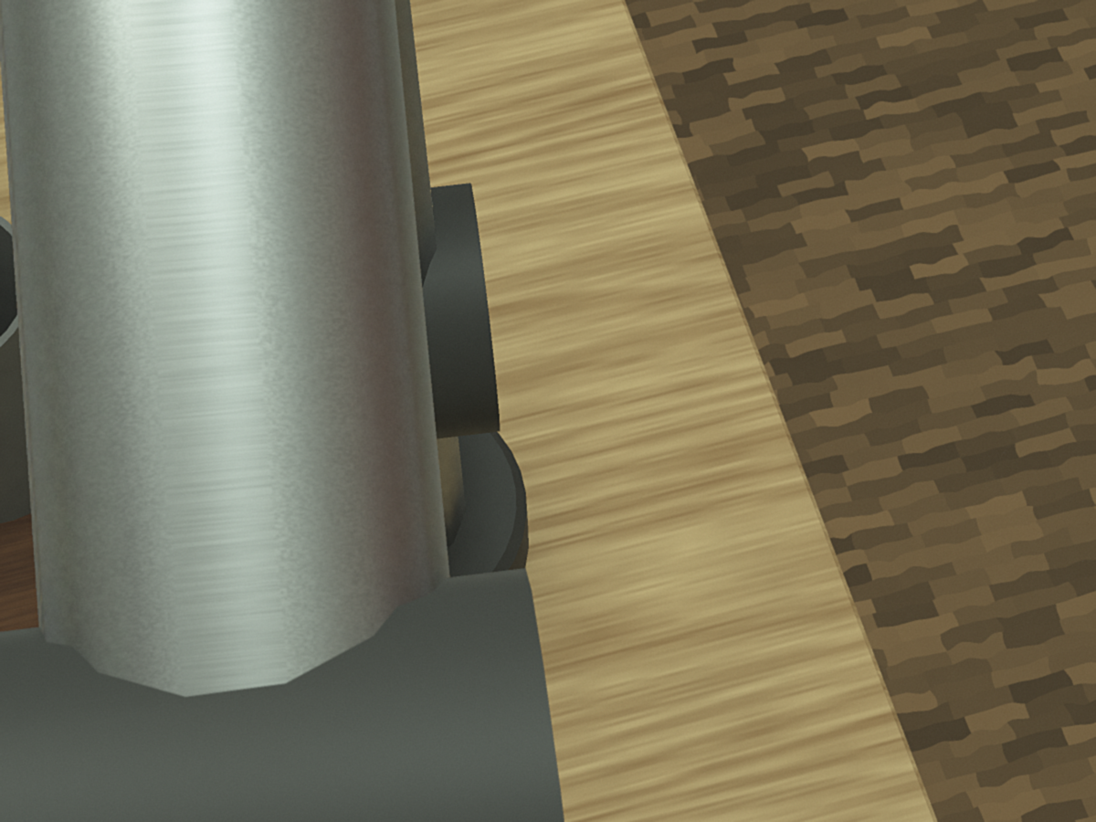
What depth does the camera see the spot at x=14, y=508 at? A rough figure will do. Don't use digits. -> Nine hundred ninety-seven millimetres.
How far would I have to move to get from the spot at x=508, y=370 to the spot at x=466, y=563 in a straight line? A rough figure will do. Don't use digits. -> One hundred eighteen millimetres.
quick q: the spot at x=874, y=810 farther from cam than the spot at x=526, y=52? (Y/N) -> N.
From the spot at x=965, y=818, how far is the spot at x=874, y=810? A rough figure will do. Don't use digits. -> Nine hundred six millimetres.
